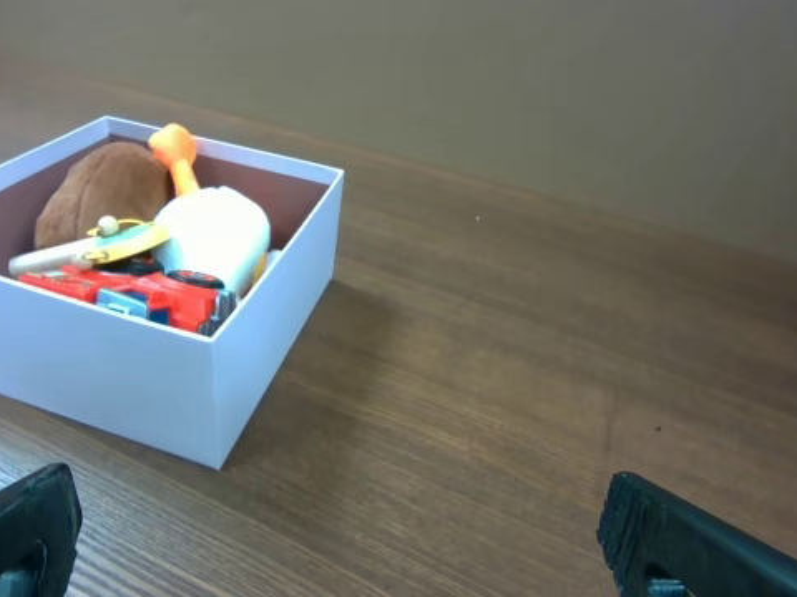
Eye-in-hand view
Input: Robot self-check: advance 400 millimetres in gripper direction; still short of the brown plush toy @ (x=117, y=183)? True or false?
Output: false
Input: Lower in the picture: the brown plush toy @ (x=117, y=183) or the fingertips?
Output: In the picture, the fingertips appear lower than the brown plush toy @ (x=117, y=183).
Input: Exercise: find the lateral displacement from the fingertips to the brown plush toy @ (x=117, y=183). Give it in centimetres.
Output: It's 14.5 centimetres to the left.
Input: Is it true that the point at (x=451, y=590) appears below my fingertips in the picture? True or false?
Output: True.
